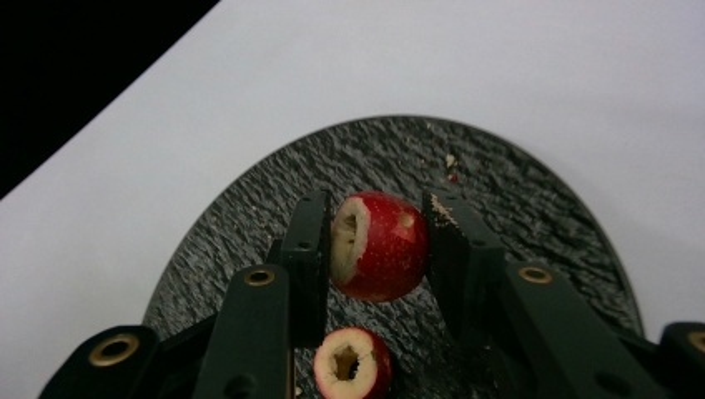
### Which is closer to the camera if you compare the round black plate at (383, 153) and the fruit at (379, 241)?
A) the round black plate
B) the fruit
B

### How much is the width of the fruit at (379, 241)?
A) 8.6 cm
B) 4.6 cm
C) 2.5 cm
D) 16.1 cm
C

